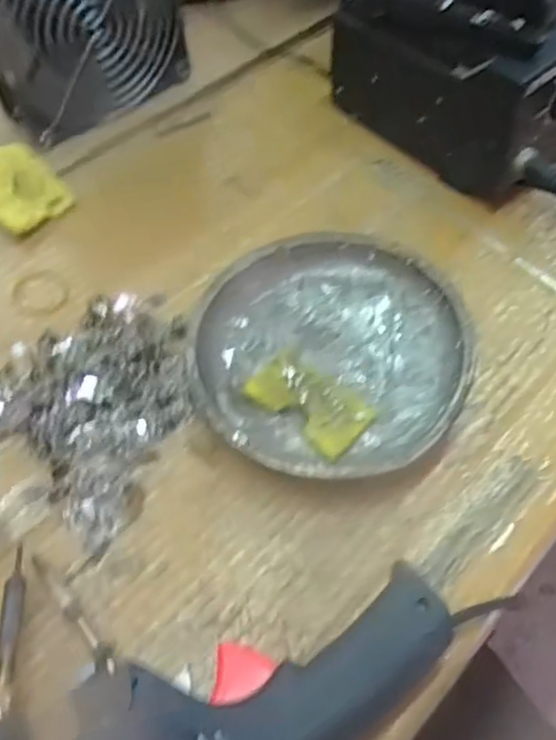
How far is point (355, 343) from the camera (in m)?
0.356
